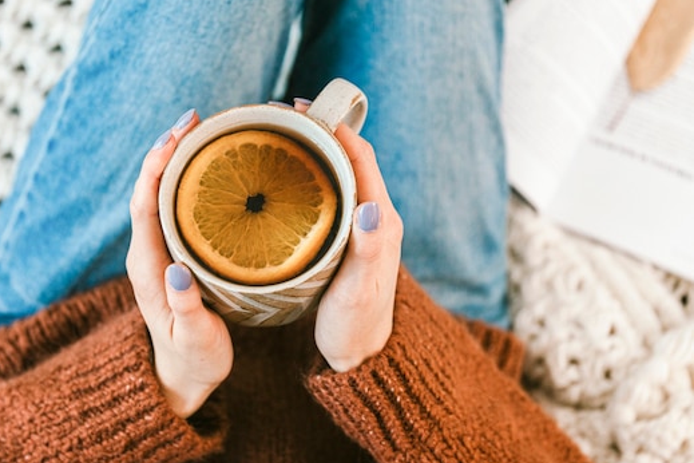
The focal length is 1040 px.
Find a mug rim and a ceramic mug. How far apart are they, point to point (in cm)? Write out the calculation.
Mug rim: pixel (248, 123), depth ≈ 47.1 cm
Ceramic mug: pixel (325, 151), depth ≈ 46.8 cm
Difference across the image ≈ 3.7 cm
Depth difference = 47.1 - 46.8 = 0.3 cm
Straight-line distance = √(difference across the image² + depth difference²) = √(3.7² + 0.3²) = 3.7 cm
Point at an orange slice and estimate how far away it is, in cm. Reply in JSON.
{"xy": [256, 206], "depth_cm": 46.2}
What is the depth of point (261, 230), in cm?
45.8
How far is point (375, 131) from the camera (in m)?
0.687
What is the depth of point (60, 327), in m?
0.665
